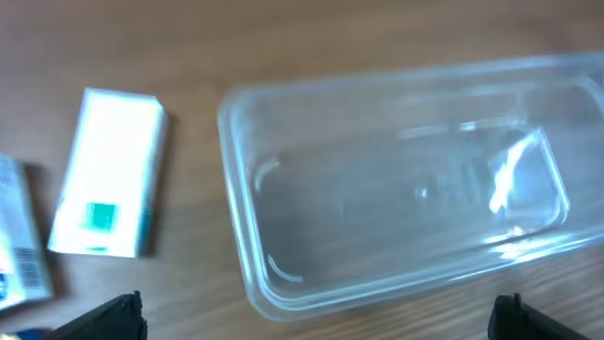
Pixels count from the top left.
Prompt: What's the horizontal offset of the small white box at (106, 204) from the tool tip in this view? In cm, please.
Response: 14.8 cm left

